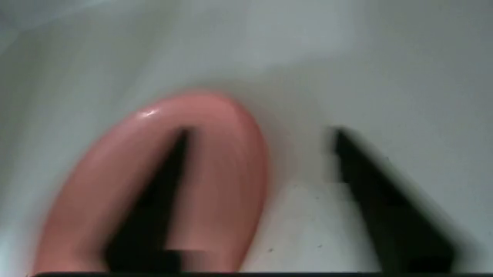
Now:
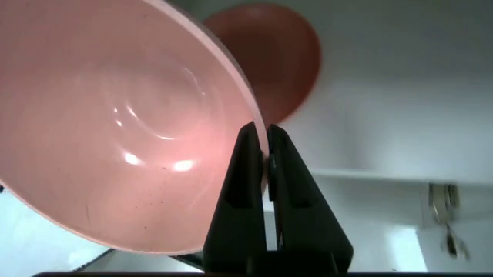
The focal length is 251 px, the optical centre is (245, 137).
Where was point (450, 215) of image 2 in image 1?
out of view
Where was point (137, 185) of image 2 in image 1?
out of view
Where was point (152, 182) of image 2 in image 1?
out of view
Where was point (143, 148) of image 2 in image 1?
out of view
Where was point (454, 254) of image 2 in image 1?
out of view
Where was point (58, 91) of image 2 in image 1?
out of view
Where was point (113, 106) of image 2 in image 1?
out of view
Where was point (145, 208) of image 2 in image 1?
out of view
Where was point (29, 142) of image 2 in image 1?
out of view
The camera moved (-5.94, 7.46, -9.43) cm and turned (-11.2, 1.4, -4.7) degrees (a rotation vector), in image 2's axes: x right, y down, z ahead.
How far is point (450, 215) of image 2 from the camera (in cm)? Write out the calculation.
In image 1: out of view, so can't triangulate
Depth by eye ≈ 28.2 cm
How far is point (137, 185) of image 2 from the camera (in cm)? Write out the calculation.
In image 1: out of view, so can't triangulate
Depth by eye ≈ 16.7 cm
